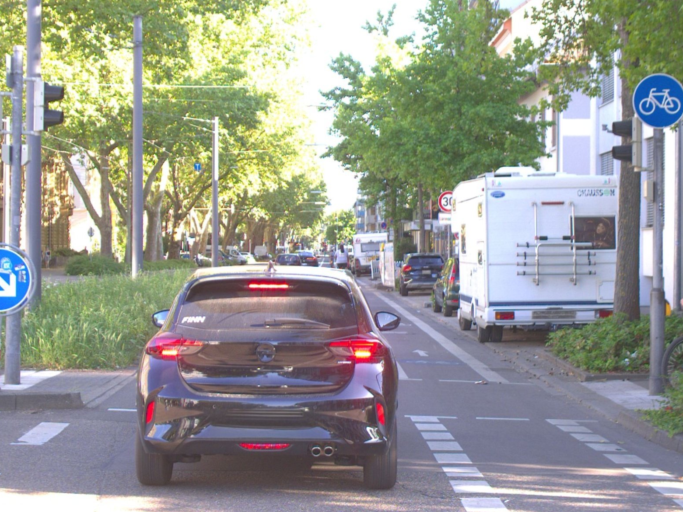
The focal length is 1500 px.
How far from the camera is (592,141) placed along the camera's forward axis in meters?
51.6

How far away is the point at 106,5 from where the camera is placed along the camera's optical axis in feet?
156

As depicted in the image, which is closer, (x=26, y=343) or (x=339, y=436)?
(x=339, y=436)

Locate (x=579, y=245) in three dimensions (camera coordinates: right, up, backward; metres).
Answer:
(3.84, 0.17, -24.17)

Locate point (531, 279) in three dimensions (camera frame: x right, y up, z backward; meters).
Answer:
(3.05, -0.37, -24.10)

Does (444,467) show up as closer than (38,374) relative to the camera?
Yes

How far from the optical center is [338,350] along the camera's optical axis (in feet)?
29.5

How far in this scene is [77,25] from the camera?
47574mm

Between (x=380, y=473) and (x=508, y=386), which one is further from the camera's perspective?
(x=508, y=386)

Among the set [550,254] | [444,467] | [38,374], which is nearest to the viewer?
[444,467]

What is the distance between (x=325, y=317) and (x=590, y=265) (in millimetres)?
15457

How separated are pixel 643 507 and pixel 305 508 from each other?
218 cm

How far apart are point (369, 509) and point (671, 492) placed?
232cm

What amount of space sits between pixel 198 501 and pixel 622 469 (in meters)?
3.54

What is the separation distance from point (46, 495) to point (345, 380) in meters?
2.12

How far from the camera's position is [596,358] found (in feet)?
64.2

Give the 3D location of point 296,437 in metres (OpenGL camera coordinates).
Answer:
(-0.26, -1.06, -8.84)

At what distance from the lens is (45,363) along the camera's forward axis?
60.8 feet

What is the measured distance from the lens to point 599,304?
79.5 ft

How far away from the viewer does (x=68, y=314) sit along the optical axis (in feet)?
69.8

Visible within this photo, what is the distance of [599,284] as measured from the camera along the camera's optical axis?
24254mm

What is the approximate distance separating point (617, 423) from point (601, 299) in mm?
9428

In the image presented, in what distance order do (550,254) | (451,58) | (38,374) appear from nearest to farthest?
(38,374)
(550,254)
(451,58)
